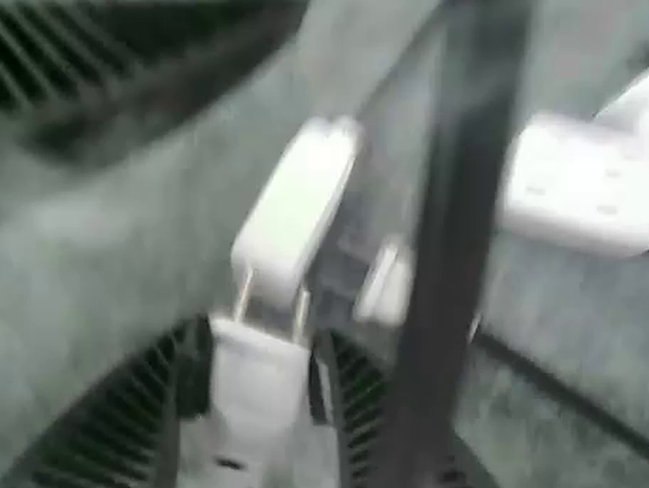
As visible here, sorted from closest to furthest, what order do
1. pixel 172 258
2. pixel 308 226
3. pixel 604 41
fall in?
pixel 308 226 < pixel 172 258 < pixel 604 41

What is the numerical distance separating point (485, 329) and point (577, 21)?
0.422 feet

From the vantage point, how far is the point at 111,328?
20.8 cm

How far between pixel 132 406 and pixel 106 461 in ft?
0.047

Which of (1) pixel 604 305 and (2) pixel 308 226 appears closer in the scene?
(2) pixel 308 226

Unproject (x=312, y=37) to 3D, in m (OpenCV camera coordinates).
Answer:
(-0.005, -0.079, 0.246)

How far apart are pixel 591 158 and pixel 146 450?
173 millimetres

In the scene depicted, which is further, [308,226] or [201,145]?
[201,145]

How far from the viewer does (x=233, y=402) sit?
0.419ft

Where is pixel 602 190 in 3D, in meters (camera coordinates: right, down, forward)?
(0.088, -0.017, 0.207)

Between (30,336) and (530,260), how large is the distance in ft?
0.552

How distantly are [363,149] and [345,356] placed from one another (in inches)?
4.83

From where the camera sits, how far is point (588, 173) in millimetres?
209

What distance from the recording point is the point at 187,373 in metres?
0.115

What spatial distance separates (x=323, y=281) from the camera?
0.708 ft

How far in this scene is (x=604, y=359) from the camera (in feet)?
0.695

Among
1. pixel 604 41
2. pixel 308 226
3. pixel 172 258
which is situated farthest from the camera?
pixel 604 41

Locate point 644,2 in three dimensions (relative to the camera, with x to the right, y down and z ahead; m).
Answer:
(0.125, -0.095, 0.256)

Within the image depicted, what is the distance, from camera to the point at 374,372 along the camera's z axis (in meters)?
0.117

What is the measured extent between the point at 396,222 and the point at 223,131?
0.071 m

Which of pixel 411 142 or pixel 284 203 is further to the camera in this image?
pixel 411 142

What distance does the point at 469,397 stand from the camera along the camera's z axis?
0.207 metres

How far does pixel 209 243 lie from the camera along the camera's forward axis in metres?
0.218
